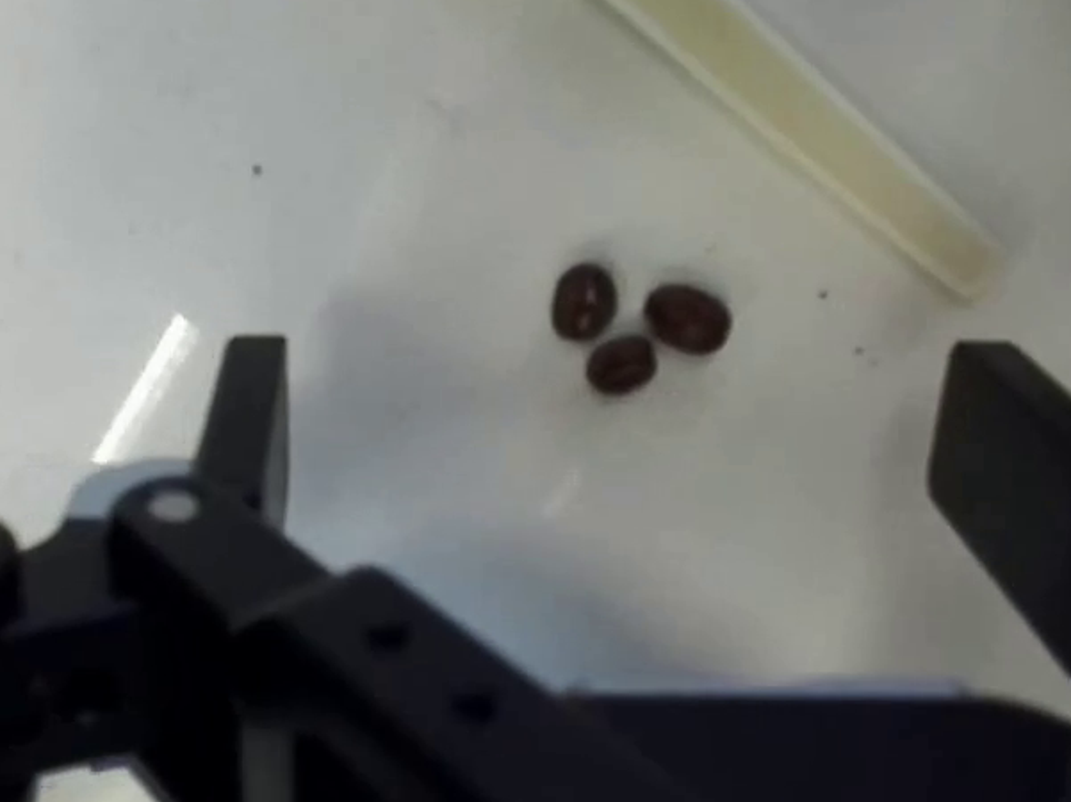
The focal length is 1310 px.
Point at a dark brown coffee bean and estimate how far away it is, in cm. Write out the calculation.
Position in the image: (685, 314)
Opposite edges: (648, 299), (726, 338)
Size in the image = √((726 − 648)² + (338 − 299)²) = 87 px
Physical size ≈ 1.2 cm
Depth = focal length × physical size ÷ size in the image = 1310 × 1.2 ÷ 87 = 18.1 cm
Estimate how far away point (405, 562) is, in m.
0.190
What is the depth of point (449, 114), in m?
0.169
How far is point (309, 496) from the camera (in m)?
0.186
